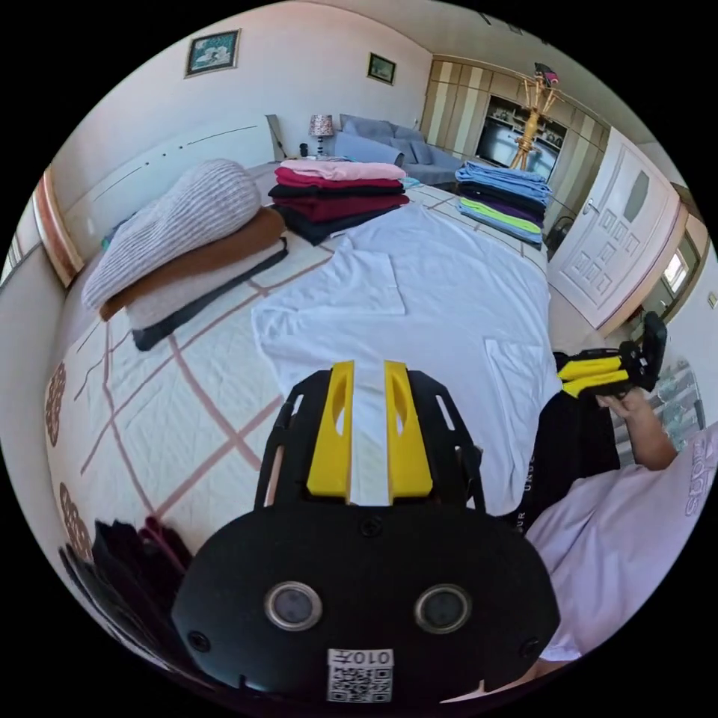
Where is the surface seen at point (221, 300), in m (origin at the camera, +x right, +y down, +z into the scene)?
(-0.265, -0.125, 0.335)

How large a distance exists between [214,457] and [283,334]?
197 millimetres

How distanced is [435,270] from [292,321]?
31.4cm

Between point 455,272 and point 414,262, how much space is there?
0.093 m

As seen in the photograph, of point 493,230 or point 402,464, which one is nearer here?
point 402,464

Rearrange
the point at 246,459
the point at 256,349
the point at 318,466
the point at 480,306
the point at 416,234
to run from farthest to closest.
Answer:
the point at 416,234 → the point at 480,306 → the point at 256,349 → the point at 246,459 → the point at 318,466

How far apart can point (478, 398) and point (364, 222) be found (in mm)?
493

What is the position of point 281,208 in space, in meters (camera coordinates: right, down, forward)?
(-0.226, -0.448, 0.473)

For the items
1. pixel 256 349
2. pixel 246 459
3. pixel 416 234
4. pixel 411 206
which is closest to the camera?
pixel 246 459

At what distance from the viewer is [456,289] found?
38.1 centimetres

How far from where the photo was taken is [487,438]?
245 millimetres

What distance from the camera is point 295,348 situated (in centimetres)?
29.2

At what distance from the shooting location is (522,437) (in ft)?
0.835

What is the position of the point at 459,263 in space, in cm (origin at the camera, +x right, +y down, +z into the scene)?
(23.3, -24.3, 43.3)

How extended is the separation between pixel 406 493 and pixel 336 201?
21.12 inches

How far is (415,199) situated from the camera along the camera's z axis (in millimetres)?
697

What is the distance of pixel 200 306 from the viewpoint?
1.030 ft

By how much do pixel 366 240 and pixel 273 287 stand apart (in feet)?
0.845

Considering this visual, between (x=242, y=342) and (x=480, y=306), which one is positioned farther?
(x=480, y=306)

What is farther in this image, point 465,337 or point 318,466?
point 465,337

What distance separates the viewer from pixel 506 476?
222 millimetres

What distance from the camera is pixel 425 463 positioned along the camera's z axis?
6.8 centimetres

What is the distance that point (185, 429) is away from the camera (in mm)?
222
